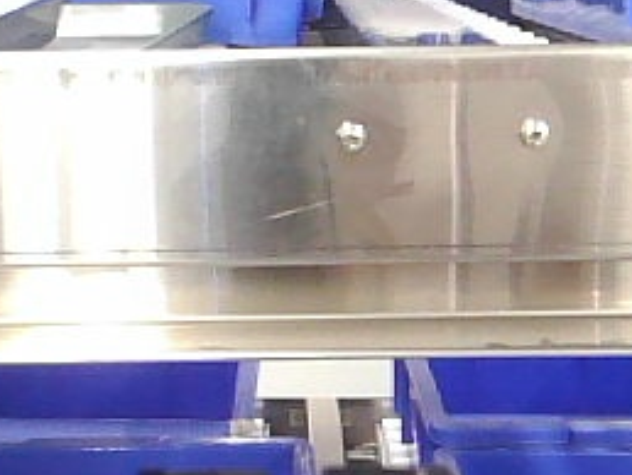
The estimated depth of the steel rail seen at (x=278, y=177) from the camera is 14 inches.
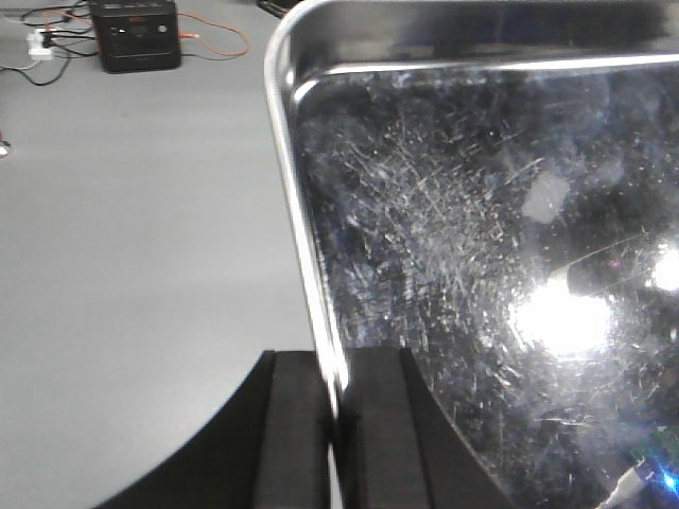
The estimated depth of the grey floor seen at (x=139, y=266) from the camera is 45 inches.
